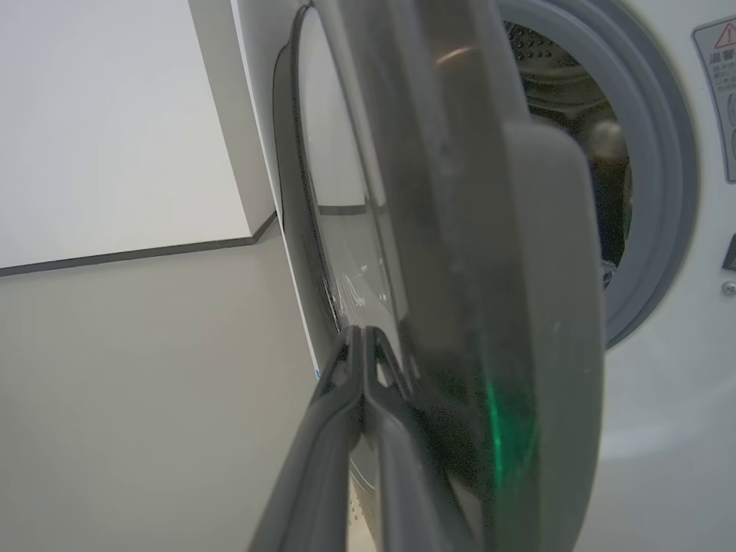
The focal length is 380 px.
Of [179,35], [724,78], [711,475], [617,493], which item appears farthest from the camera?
[179,35]

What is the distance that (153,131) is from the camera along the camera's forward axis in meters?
1.343

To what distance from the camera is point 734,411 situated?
0.226m

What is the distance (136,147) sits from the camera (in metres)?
1.346

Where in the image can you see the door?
[474, 267]

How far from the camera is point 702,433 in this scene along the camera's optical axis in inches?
9.52

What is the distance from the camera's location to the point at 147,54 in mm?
1222

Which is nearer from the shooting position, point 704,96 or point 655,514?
point 704,96

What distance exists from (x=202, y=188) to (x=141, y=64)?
1.516 ft

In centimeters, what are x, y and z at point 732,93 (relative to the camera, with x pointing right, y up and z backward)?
(17.9, 9.0, -18.3)

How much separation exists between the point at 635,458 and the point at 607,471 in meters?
0.032

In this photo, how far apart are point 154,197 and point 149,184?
0.171 feet

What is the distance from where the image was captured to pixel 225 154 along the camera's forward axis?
4.904ft

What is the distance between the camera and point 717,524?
0.826ft

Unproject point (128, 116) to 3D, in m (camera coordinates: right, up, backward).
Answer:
(-0.862, 0.574, -1.295)

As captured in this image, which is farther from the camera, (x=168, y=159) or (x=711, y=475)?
(x=168, y=159)

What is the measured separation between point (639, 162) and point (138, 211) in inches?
63.52

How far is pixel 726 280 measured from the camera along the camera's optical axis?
215 millimetres
